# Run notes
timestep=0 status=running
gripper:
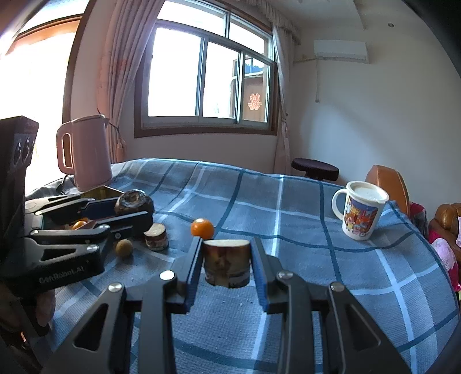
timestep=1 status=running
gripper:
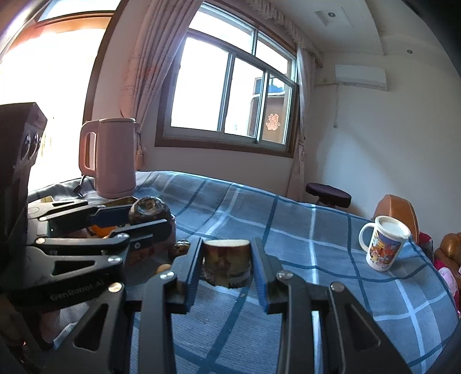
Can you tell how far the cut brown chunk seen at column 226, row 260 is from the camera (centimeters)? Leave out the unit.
10.3

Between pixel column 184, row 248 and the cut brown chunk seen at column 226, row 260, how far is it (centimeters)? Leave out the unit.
15.7

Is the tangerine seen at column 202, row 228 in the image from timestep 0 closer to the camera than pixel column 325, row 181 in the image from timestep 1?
Yes

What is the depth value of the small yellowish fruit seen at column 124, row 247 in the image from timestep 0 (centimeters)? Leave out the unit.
20.9

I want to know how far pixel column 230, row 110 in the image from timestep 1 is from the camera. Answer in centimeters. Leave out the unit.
158.1

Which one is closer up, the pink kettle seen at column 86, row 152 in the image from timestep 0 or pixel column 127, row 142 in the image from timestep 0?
pink kettle seen at column 86, row 152 in the image from timestep 0

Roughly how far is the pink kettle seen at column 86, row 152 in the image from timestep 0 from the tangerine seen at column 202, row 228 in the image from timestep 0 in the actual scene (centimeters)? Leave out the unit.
43.4

